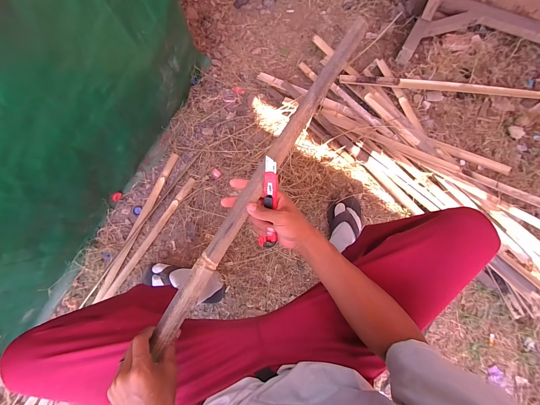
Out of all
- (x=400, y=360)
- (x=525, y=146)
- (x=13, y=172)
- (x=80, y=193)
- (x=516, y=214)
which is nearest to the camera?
(x=400, y=360)

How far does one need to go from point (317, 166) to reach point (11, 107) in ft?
2.398

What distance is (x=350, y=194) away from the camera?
2.922 feet

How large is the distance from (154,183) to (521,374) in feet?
4.213

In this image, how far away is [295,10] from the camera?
1.070 meters

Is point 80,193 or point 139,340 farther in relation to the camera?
point 80,193

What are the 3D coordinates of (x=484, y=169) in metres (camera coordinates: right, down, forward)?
(0.717, -0.112, 0.882)

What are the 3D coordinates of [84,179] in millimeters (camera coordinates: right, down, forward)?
(-468, -58, 665)

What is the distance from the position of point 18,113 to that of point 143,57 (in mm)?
293

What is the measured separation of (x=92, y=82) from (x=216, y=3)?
829 millimetres

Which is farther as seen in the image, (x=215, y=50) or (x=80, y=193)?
(x=215, y=50)

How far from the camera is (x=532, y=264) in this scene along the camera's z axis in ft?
2.689

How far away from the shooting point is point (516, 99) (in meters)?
0.971

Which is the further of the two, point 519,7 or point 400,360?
point 519,7

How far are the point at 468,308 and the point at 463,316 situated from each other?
0.102ft

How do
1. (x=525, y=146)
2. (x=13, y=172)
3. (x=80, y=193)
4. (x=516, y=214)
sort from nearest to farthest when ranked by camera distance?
(x=13, y=172)
(x=80, y=193)
(x=516, y=214)
(x=525, y=146)

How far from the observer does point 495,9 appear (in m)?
0.948

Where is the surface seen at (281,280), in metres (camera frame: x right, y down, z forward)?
(0.036, 0.250, 0.850)

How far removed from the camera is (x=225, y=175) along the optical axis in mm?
916

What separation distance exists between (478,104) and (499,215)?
0.435 meters

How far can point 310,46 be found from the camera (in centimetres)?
102.3

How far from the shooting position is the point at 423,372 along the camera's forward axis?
0.325 m

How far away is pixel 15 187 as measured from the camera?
504mm
